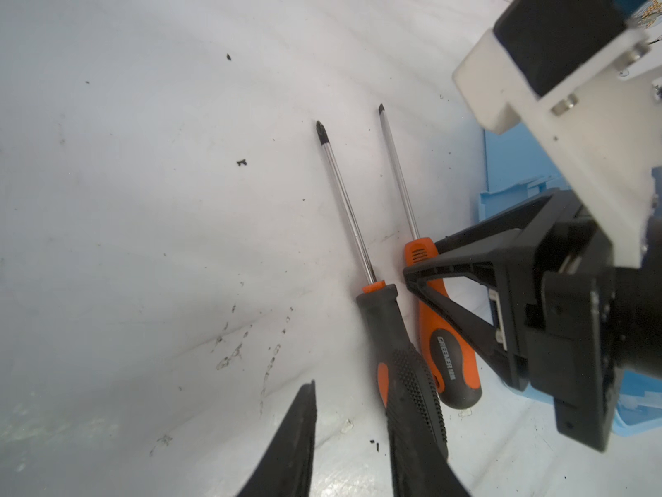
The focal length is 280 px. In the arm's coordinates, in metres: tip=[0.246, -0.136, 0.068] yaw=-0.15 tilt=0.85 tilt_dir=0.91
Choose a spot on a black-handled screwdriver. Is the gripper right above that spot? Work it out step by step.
Black-handled screwdriver: pixel (399, 365)
Going straight down, the gripper lands at: (293, 373)
Error right in the image ≈ 0.048 m
Error up in the image ≈ 0.003 m
Image right, in the arm's axes = (cos(yaw), sin(yaw)) = (cos(-0.15), sin(-0.15)) = (0.989, -0.149)
Image up, in the arm's axes = (-sin(yaw), cos(yaw)) = (0.149, 0.989)
Move = error right × image right + error up × image up = 0.048 × (0.989, -0.149) + 0.003 × (0.149, 0.989) = (0.048, -0.004) m
Target = tip + move = (0.246, -0.136) + (0.048, -0.004) = (0.294, -0.140) m
Distance to move = √(0.048² + (-0.004)²) = 0.048 m
Lined up (within 0.02 m)? 0.048 ≥ 0.02, so no
